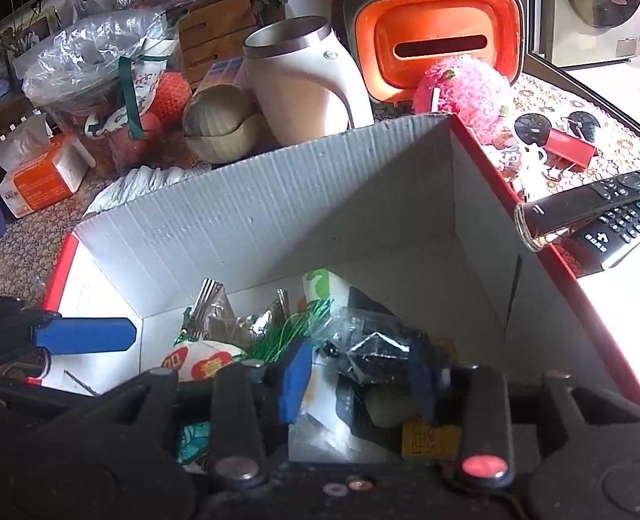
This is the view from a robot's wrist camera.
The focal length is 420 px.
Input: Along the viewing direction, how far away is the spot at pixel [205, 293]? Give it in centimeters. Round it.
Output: 28 centimeters
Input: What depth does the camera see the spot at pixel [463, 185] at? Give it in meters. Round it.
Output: 0.26 meters
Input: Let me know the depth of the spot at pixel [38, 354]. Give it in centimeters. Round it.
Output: 17 centimeters
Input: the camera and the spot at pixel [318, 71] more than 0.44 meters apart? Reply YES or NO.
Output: NO
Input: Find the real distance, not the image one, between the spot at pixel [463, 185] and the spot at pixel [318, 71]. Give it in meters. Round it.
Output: 0.17 meters
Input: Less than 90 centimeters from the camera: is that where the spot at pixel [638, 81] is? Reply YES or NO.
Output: NO
